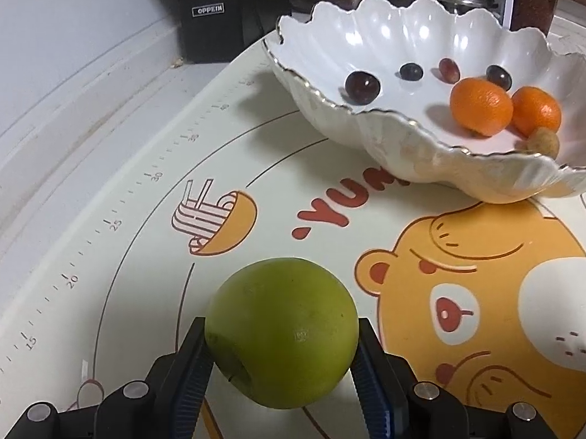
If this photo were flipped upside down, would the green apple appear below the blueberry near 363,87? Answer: No
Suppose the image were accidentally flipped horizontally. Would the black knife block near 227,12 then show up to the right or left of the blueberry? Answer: Right
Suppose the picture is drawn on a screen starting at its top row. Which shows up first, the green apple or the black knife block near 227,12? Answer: The black knife block
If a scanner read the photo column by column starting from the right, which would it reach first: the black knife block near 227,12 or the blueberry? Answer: The blueberry
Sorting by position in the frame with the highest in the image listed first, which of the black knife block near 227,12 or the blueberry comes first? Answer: The black knife block
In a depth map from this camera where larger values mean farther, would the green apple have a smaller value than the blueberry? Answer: Yes
